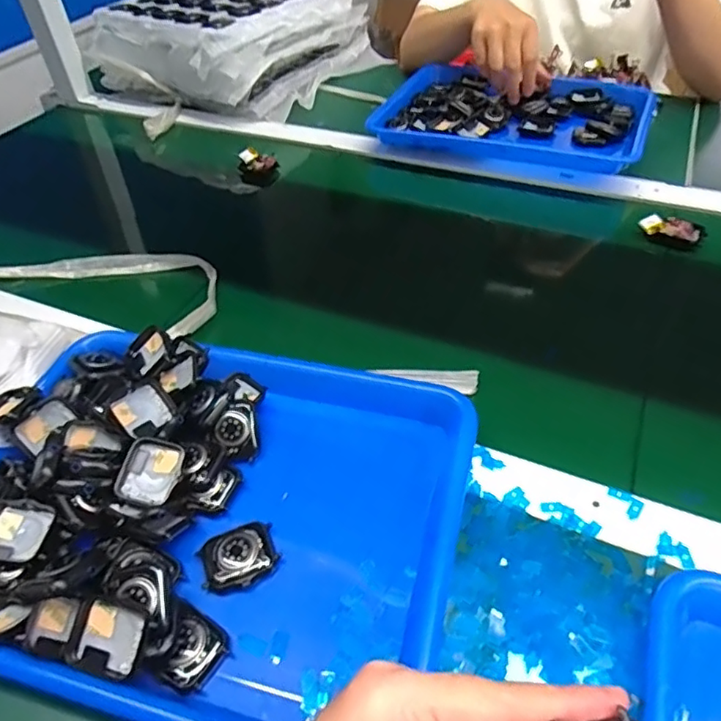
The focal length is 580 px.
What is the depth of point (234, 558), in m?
0.358
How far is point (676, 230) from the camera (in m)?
0.589
